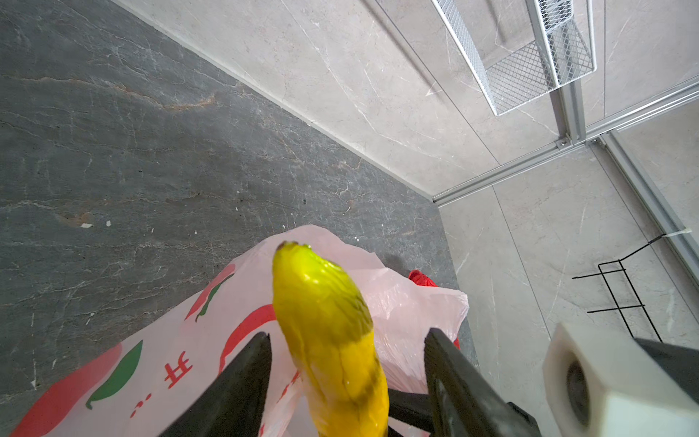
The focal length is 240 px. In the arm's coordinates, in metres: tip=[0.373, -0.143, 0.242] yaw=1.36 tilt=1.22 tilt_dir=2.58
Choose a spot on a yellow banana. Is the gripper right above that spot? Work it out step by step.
Yellow banana: at (360, 392)
Going straight down, the gripper lands at: (176, 375)
Gap right in the image ≈ -0.001 m
Gap up in the image ≈ -0.014 m
Image right, in the arm's axes = (cos(yaw), sin(yaw)) = (cos(1.36), sin(1.36)) = (0.209, 0.978)
Image up, in the arm's axes = (-sin(yaw), cos(yaw)) = (-0.978, 0.209)
Move = gap right * image right + gap up * image up = -0.001 * (0.209, 0.978) + (-0.014) * (-0.978, 0.209) = (0.013, -0.004) m
Target = tip + move = (0.373, -0.143) + (0.013, -0.004) = (0.386, -0.147) m
Length of the move = sqrt(0.013^2 + (-0.004)^2) = 0.014 m
Lined up (within 0.02 m)? 0.014 < 0.02, so yes
